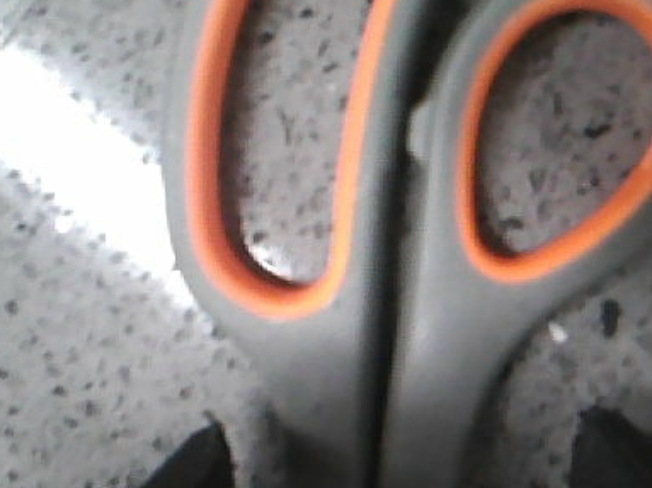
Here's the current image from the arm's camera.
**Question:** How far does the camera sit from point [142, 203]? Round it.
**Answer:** 5 inches

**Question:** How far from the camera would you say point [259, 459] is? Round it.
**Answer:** 5 inches

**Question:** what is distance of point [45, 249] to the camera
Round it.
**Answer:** 5 inches

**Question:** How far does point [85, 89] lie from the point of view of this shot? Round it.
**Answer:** 5 inches

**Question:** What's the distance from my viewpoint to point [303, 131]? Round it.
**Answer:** 5 inches

